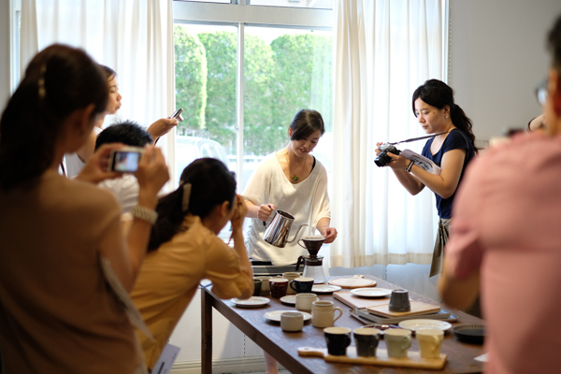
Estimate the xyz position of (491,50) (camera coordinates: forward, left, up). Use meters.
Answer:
(4.02, -1.63, 1.06)

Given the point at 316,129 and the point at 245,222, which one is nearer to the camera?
the point at 316,129

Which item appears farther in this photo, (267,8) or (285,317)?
(267,8)

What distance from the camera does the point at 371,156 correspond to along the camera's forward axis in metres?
3.72

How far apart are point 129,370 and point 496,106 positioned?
3.69 m

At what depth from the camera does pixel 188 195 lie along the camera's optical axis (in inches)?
67.3

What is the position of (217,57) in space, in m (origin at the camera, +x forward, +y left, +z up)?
(3.73, 0.45, 0.93)

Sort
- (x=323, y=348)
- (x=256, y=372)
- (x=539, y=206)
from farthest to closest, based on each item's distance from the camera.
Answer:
(x=256, y=372) > (x=323, y=348) > (x=539, y=206)

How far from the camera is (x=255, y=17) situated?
3.69 metres

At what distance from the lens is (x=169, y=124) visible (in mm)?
2650

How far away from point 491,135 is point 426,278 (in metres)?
1.21

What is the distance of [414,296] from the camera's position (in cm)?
222

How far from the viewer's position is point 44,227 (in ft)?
3.16

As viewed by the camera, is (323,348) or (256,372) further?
(256,372)

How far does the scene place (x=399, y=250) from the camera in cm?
377

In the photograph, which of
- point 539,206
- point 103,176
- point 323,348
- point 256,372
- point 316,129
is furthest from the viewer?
point 256,372

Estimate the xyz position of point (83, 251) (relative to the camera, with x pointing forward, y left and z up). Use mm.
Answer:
(974, 370, -122)

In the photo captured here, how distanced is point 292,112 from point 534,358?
3152 millimetres

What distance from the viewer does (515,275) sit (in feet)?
2.71

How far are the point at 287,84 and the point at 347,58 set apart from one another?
1.64 feet

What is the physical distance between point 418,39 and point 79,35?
2.33m

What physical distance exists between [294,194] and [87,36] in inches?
66.0

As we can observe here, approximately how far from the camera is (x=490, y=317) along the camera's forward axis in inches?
34.9
